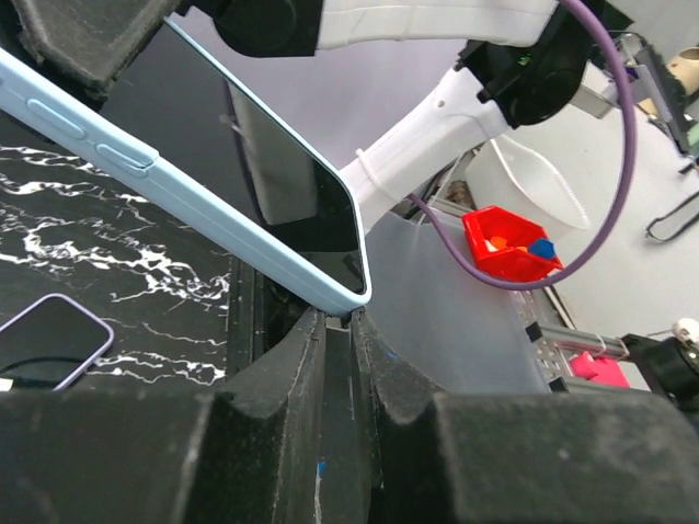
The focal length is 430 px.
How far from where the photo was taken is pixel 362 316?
0.13m

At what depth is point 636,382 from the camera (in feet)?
2.78

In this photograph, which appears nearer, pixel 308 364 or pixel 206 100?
pixel 308 364

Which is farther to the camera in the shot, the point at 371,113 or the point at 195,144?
the point at 371,113

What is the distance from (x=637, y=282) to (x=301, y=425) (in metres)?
2.37

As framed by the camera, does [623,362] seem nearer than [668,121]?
No

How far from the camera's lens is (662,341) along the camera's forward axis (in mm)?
846

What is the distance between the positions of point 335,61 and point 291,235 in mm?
560

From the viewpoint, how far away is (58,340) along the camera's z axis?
38.2 cm

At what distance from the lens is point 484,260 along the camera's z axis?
79.7 centimetres

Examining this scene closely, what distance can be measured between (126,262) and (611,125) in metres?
2.57

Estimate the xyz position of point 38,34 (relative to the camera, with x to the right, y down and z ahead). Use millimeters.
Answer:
(-61, -45, 83)

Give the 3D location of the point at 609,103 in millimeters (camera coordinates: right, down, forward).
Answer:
(441, -268, 729)

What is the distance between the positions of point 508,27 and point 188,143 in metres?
0.29

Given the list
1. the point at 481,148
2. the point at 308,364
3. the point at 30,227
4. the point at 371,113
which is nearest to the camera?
the point at 308,364

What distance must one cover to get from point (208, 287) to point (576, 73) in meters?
0.43

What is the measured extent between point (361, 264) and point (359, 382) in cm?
8.3

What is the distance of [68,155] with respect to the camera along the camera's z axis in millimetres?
527

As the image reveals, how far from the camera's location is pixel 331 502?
419mm

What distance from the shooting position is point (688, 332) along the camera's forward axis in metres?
0.81

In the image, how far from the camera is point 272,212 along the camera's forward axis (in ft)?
0.46

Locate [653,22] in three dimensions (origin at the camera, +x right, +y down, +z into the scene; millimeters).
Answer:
(1726, -1358, 2453)

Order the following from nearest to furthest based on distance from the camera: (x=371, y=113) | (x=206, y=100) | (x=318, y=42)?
1. (x=206, y=100)
2. (x=318, y=42)
3. (x=371, y=113)
